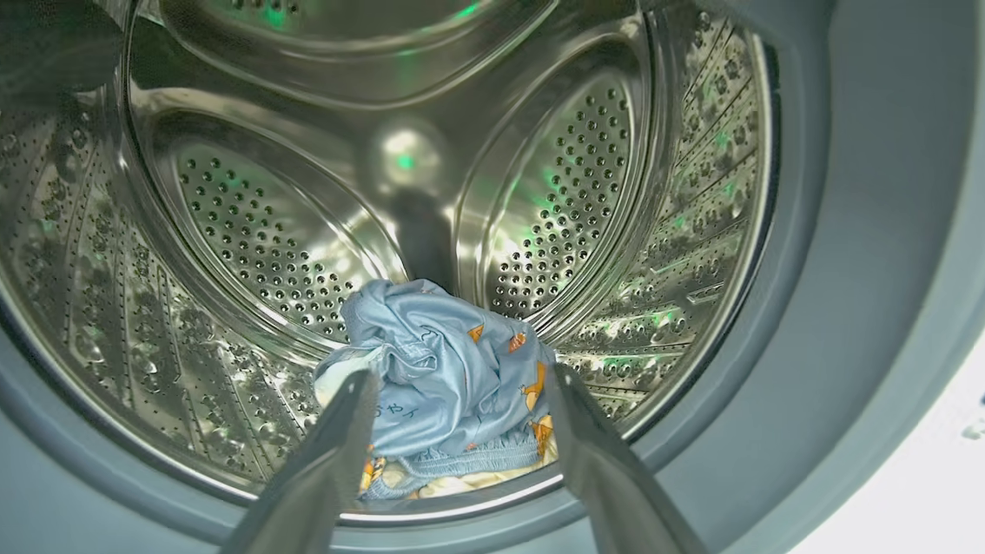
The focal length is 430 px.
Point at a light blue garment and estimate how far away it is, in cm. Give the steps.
Position in the image: (456, 376)
Edges: (403, 456), (468, 303)
Span in the image = sqrt((468 - 403)^2 + (456 - 303)^2) = 166 px
Actual span ≈ 11.0 cm
Depth = focal length * actual span / span in the image = 430 * 11.0 / 166 = 28.5 cm
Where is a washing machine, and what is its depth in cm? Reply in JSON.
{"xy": [587, 111], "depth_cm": 40.6}
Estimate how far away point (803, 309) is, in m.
0.15
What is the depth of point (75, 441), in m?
0.17
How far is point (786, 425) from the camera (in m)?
0.15
